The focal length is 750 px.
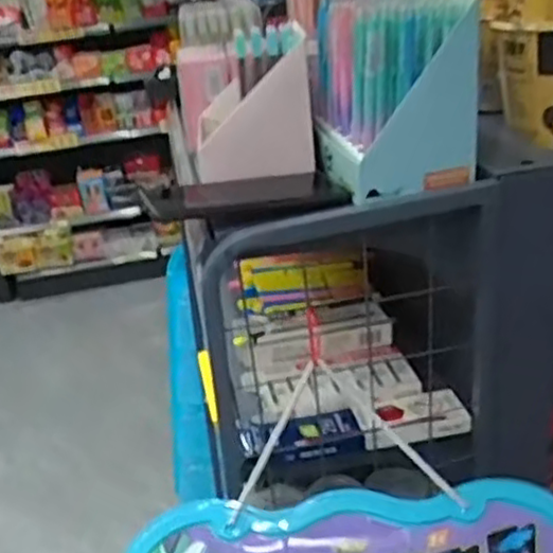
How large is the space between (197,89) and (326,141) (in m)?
0.18

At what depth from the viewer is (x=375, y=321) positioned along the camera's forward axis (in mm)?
793

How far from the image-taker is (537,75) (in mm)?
663

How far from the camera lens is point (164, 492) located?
2.32 metres

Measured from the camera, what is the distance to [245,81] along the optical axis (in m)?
0.74

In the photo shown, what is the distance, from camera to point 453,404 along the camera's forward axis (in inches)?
28.00

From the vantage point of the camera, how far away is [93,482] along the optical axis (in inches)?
94.52

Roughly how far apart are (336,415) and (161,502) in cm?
173.6

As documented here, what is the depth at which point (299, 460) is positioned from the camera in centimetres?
67.8

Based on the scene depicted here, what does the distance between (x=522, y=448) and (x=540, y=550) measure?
249 mm

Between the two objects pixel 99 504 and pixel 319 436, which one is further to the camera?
pixel 99 504

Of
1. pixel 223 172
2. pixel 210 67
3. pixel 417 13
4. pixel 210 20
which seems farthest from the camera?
pixel 210 20

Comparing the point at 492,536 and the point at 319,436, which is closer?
the point at 492,536

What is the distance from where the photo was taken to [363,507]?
595mm

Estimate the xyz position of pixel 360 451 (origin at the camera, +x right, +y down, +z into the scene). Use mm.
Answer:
(78, 162, 685)

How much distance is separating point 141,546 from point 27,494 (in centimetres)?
199.2

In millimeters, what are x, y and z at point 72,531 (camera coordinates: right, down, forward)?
(-626, 782, 2280)

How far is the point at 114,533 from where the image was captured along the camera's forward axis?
2.20m

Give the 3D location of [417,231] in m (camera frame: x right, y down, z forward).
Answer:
(0.116, -0.037, 0.618)

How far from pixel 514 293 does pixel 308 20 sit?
0.45 metres

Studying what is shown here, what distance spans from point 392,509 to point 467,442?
0.496ft

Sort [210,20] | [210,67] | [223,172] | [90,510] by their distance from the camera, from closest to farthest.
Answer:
[223,172], [210,67], [210,20], [90,510]

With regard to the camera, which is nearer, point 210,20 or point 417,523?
point 417,523
